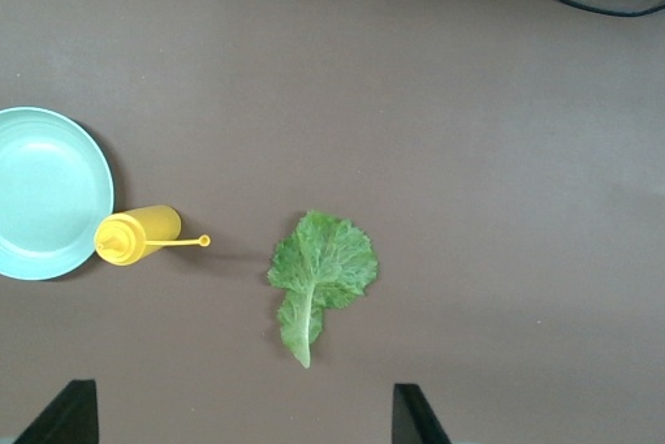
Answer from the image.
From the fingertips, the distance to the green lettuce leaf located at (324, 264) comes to 0.418 m.
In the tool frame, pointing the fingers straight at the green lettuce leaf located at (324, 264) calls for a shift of 0.062 m to the right and 0.049 m down.
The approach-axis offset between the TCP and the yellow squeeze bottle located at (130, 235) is 0.287 m.
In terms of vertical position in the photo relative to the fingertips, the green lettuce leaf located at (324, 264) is further up.
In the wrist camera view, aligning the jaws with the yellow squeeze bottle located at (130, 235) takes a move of 0.122 m to the left and 0.006 m up.
